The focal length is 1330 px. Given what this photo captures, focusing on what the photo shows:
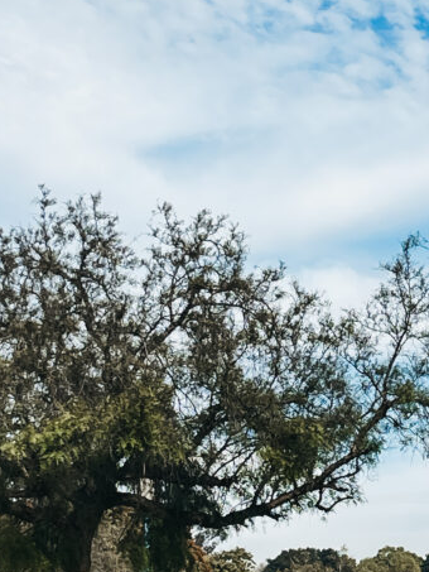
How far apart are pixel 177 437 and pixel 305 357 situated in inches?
112

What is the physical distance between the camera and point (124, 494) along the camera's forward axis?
946 inches

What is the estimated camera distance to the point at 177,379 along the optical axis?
23094mm

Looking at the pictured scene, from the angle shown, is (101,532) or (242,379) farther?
(101,532)

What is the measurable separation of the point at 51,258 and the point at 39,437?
3.49 m

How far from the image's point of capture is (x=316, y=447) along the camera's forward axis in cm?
2286

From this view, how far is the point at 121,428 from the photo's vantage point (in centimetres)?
2215

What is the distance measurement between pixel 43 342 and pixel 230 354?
10.7ft

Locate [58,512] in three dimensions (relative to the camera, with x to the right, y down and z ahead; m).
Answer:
(-2.80, 4.05, 23.88)

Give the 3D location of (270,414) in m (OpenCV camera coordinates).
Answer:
(0.96, 2.21, 22.79)

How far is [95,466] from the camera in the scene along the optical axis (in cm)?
2312

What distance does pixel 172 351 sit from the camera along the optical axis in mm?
23406

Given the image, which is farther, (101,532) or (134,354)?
(101,532)

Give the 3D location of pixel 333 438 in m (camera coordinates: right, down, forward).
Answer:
(2.10, 2.69, 23.30)

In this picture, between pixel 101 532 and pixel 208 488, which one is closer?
pixel 208 488

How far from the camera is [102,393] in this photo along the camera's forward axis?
2329cm

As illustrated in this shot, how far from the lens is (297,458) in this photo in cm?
2291

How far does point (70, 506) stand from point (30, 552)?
1.82 meters

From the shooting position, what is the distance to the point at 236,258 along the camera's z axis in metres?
23.5

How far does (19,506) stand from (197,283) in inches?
202

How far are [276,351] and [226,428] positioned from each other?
162cm
